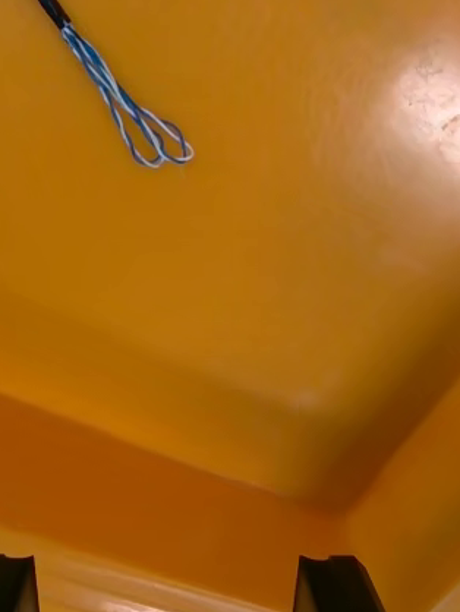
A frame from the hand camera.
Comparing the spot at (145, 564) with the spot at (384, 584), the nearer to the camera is the spot at (145, 564).
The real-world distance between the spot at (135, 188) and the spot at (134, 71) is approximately 4.2 cm.
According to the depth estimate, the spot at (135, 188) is 21.5 cm from the camera.
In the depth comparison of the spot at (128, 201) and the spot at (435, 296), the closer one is the spot at (128, 201).
